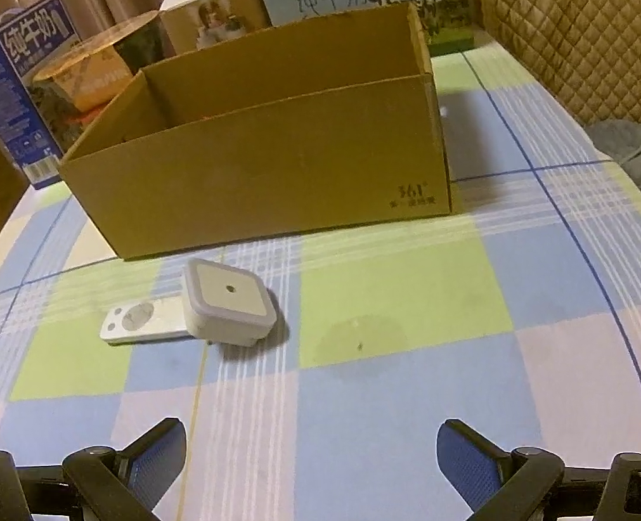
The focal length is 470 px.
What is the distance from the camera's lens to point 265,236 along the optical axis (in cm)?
43.1

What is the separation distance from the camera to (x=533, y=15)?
638 mm

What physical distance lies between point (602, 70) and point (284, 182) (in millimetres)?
669

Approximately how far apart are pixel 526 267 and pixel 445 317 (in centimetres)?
7.6

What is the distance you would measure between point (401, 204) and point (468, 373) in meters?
0.157

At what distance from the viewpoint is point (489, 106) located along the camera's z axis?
19.63 inches

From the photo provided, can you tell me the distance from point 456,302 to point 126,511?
0.287 meters

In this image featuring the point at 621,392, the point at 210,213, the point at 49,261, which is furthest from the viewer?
the point at 49,261

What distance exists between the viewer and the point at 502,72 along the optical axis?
0.552 m

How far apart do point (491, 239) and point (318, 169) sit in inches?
5.70

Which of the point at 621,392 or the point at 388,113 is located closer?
the point at 621,392

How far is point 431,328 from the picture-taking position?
31.2 centimetres

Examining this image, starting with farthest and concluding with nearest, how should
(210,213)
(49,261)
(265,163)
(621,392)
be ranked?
1. (49,261)
2. (210,213)
3. (265,163)
4. (621,392)

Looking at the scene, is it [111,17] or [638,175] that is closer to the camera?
[638,175]

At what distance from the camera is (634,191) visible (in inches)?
13.90

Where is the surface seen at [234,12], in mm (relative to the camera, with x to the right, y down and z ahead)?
(-110, -330, 559)

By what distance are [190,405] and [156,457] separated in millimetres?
227

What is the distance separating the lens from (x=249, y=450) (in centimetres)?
27.8

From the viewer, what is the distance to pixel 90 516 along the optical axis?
6.7 cm

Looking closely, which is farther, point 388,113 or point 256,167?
point 256,167

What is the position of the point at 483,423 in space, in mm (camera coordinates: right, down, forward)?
(95, 92, 252)

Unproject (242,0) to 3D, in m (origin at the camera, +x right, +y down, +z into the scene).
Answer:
(-0.099, -0.342, 0.548)

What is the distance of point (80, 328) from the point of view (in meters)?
0.411
